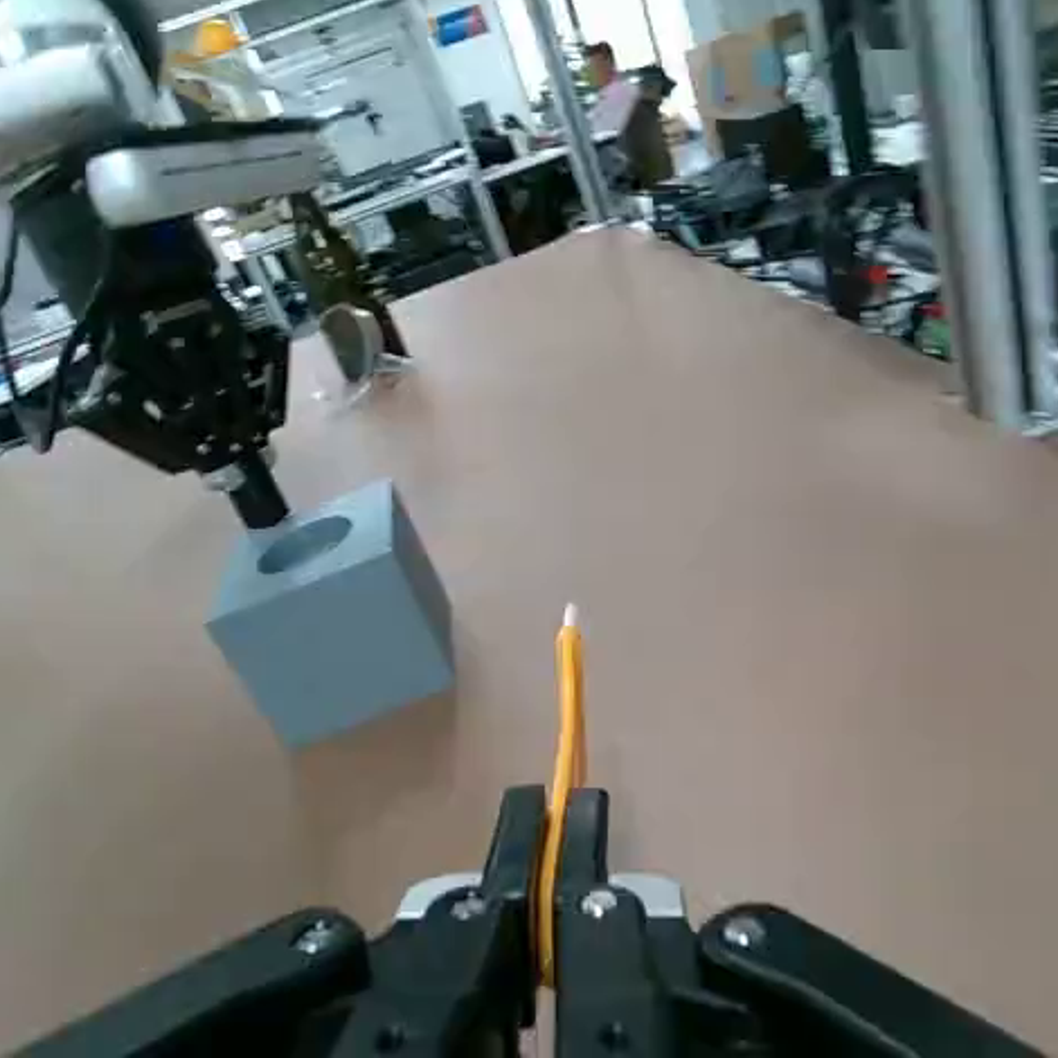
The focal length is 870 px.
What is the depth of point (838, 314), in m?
0.731
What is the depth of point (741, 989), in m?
0.097
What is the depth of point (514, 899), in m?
0.114
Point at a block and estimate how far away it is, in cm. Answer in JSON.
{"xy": [329, 620], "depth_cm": 39.5}
